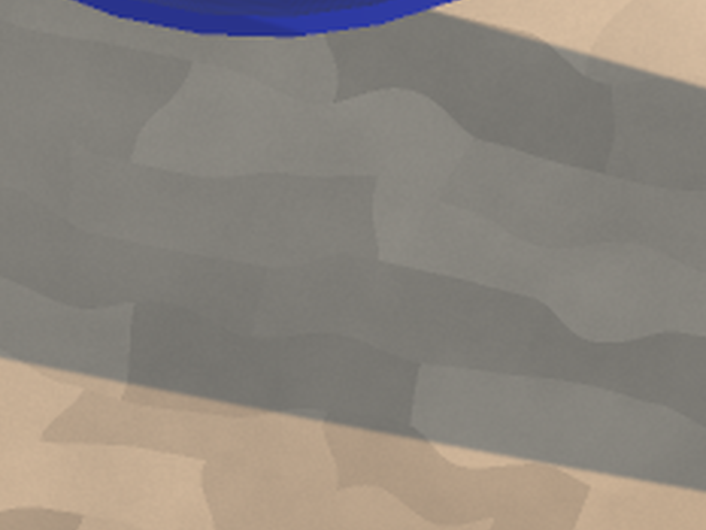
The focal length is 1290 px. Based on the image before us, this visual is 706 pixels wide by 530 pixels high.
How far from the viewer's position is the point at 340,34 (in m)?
0.242

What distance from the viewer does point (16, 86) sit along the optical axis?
238 mm

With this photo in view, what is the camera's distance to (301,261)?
0.260 meters

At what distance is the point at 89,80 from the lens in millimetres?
240

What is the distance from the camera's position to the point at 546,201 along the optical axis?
0.857 feet

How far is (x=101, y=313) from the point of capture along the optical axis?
260 millimetres

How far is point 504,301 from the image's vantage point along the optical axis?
0.269 metres

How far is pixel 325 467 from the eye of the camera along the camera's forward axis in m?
0.282

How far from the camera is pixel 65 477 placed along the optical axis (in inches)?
10.84
